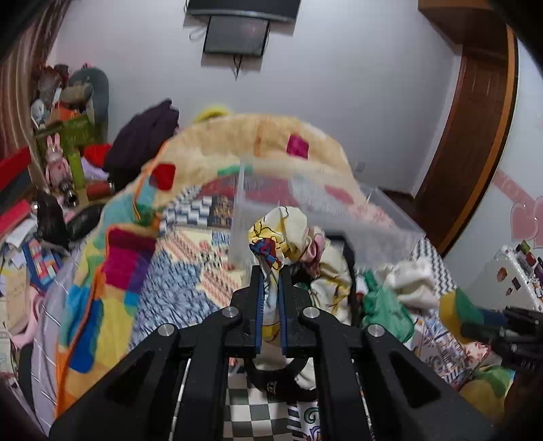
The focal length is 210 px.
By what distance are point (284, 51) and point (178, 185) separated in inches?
48.26

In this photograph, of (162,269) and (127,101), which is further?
(127,101)

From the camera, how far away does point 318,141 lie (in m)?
0.752

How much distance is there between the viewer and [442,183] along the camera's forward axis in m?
1.558

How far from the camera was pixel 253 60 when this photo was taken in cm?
110.5

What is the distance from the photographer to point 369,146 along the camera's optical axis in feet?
5.286

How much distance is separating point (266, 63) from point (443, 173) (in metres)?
1.899

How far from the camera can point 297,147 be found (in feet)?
2.297

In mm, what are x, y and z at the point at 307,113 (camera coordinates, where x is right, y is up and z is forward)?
(263, 785, 1395)

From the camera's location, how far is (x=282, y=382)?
115 mm

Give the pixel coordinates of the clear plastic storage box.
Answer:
[322, 207]

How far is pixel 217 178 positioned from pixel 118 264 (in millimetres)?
299

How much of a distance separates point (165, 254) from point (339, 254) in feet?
0.616

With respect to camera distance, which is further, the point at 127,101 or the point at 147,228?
the point at 127,101

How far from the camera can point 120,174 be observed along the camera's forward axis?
59.8 centimetres

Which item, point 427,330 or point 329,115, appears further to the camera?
point 329,115

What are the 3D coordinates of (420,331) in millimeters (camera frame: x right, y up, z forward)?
(193, -146, 190)

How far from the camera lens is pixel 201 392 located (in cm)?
3.9
